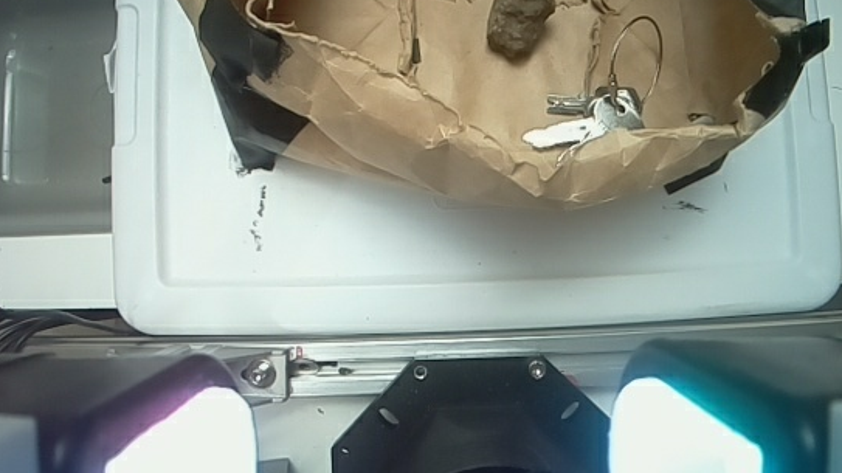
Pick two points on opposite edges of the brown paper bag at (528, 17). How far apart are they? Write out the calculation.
True size ~ 22.2 cm
Opposite edges: (189, 17), (805, 17)
Size in the image = 805 - 189 = 616 px
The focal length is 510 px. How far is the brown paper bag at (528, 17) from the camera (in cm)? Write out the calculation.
Depth = focal length * true size / size in the image = 510 * 22.2 / 616 = 18.4 cm
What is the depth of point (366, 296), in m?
0.283
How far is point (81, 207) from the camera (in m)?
0.311
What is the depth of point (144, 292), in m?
0.286
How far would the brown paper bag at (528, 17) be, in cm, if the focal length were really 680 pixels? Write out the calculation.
Depth = focal length * true size / size in the image = 680 * 22.2 / 616 = 24.5 cm
